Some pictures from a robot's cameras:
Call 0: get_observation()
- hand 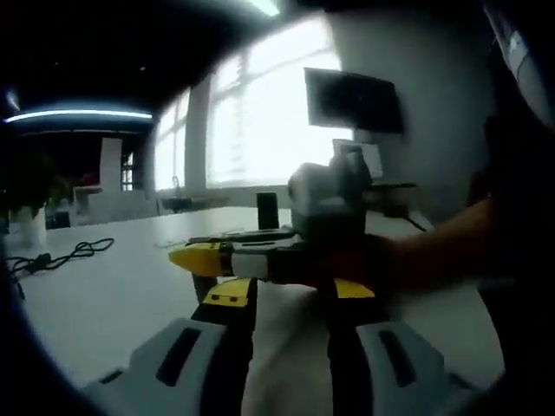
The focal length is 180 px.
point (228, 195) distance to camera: 6.7 feet
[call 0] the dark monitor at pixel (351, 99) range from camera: 2.9 feet
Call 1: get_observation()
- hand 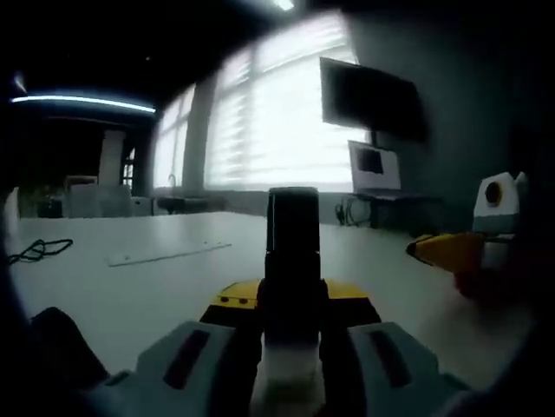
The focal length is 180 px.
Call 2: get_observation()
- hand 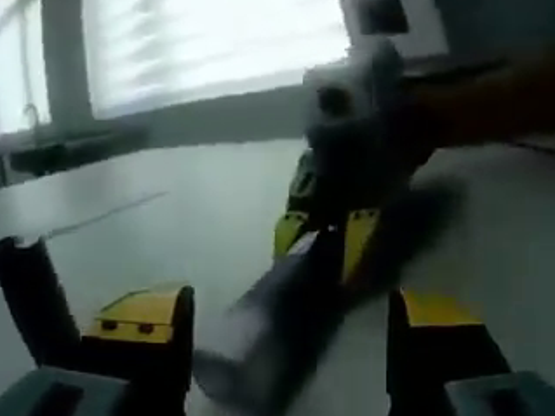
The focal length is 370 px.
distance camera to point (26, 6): 7.2 feet
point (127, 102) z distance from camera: 6.2 feet
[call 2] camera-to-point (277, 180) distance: 1.8 feet
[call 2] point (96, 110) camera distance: 6.8 feet
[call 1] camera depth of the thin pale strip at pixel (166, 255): 1.1 feet
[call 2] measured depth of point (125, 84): 6.1 feet
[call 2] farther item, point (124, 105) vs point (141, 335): Point (124, 105)
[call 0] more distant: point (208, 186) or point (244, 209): Point (208, 186)
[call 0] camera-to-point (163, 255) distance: 1.2 feet
